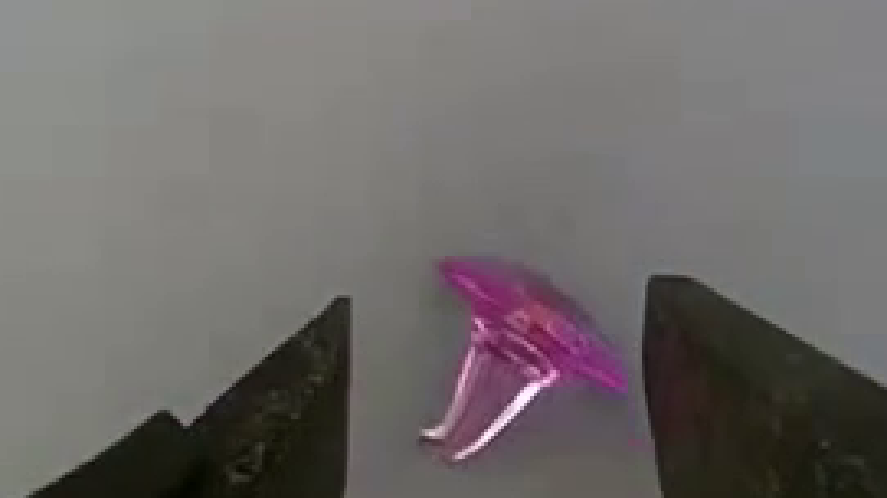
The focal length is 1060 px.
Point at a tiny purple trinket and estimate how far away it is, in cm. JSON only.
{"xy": [538, 345], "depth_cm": 12.1}
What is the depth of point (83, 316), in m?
0.127
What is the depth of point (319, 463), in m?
0.082
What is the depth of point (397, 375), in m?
0.123
